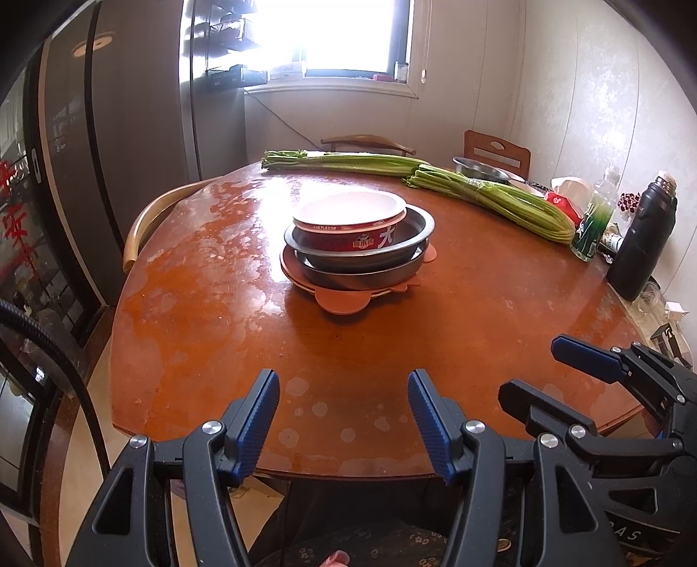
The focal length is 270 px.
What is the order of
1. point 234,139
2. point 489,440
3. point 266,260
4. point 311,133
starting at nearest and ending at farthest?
point 489,440 → point 266,260 → point 234,139 → point 311,133

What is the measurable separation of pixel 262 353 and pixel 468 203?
533mm

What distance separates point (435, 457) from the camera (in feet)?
0.257

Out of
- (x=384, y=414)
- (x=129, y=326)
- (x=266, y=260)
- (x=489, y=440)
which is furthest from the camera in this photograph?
(x=266, y=260)

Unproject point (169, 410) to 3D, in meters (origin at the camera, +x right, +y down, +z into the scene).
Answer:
(-0.141, 0.083, 0.167)

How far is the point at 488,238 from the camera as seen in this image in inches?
15.96

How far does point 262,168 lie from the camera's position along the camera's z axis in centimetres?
57.8

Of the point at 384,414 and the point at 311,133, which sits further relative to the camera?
the point at 311,133

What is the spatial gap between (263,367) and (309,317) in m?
0.066

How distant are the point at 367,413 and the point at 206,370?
13.6 centimetres

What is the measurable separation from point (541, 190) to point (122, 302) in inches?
40.75

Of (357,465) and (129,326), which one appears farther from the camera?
(129,326)

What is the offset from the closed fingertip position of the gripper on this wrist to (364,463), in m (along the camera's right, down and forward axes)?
(0.013, 0.072, 0.028)

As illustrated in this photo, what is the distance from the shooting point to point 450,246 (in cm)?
36.9

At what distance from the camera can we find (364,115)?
114.8cm

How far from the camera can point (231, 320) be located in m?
0.239

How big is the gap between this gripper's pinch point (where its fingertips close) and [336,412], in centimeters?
7.0

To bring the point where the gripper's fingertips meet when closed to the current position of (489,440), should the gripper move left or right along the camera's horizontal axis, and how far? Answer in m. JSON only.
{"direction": "right", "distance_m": 0.045}

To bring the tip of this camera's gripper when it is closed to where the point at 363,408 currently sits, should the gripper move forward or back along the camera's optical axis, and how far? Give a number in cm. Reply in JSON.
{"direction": "forward", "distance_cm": 5.8}

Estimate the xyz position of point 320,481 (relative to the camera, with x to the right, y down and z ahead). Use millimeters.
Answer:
(-17, 118, 152)

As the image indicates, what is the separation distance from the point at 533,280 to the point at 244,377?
39.6 cm

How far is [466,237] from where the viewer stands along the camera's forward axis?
0.397 m

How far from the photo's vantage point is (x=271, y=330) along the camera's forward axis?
23.6cm

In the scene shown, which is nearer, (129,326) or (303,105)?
(129,326)

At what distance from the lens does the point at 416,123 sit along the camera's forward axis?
117.0 cm

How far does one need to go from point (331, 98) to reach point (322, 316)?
4.446 ft

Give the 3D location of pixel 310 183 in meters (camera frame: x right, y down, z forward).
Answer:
(-0.074, -0.255, 0.519)
